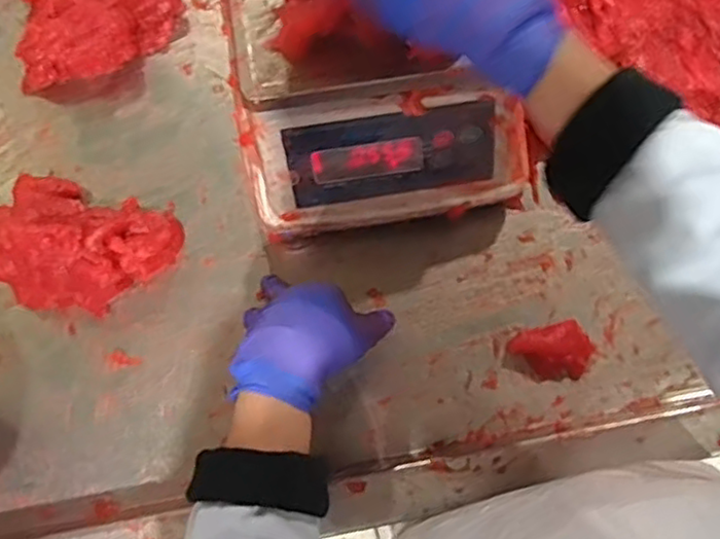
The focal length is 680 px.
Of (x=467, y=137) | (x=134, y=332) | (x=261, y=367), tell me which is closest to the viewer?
(x=261, y=367)

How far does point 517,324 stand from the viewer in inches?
22.67

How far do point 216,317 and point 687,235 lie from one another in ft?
1.26

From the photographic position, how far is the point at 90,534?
51.3 centimetres

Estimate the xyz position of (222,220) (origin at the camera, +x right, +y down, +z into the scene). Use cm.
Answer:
(-12.1, -4.4, 60.6)

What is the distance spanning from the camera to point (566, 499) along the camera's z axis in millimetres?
317

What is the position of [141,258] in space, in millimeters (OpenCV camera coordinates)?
(-178, -10, 563)

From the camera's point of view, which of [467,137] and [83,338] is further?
[83,338]

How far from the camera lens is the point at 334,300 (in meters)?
0.47

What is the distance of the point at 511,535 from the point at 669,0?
514 mm

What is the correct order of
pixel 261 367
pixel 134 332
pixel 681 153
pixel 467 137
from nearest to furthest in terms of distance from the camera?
pixel 681 153
pixel 261 367
pixel 467 137
pixel 134 332

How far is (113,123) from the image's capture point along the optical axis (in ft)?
2.08

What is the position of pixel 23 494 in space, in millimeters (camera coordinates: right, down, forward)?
(-263, 175, 553)

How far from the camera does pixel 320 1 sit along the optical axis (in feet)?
1.42

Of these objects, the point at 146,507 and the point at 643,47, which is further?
the point at 643,47

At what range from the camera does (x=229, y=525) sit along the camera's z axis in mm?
374

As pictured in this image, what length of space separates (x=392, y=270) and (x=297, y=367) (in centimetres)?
19.9

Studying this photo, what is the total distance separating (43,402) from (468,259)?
1.227ft

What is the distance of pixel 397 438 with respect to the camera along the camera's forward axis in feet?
1.84

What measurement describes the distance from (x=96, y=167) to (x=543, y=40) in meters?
0.44

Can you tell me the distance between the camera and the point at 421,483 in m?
0.52

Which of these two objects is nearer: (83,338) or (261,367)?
(261,367)

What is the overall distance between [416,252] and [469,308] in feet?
0.22
